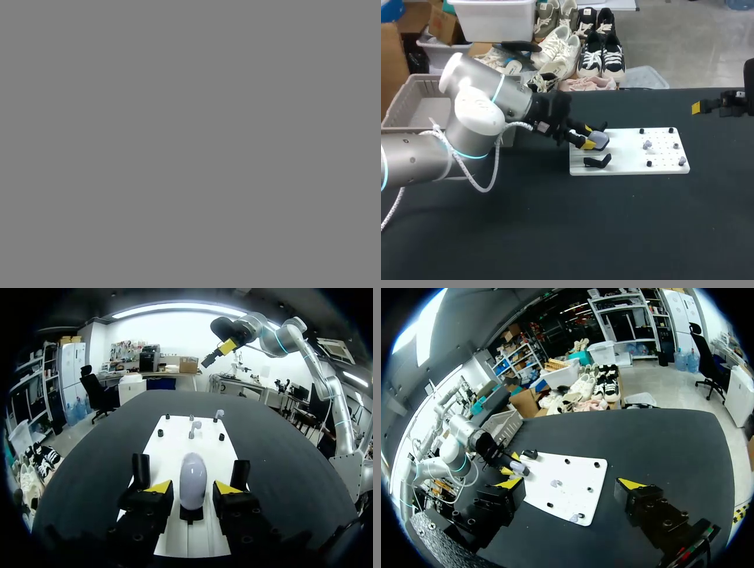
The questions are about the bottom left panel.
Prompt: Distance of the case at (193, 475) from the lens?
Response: I'd estimate 9.8 centimeters.

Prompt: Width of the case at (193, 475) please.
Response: Roughly 2.3 centimeters.

